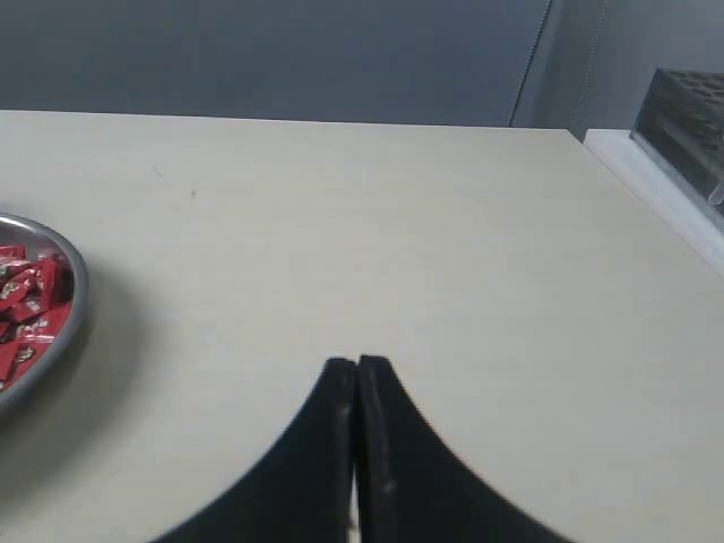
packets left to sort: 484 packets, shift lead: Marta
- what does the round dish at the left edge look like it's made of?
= metal, by the look of it
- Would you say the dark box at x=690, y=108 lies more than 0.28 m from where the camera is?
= yes
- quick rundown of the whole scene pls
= A pale tabletop, mostly clear, with a round grey dish of shiny red wrapped items cut off at the left edge. A dark box-like object with a patterned top sits at the upper right, and a blue-grey panel runs along the back. The black gripper fingers come in from the bottom.
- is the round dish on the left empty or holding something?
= holding something
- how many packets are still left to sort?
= 484 packets
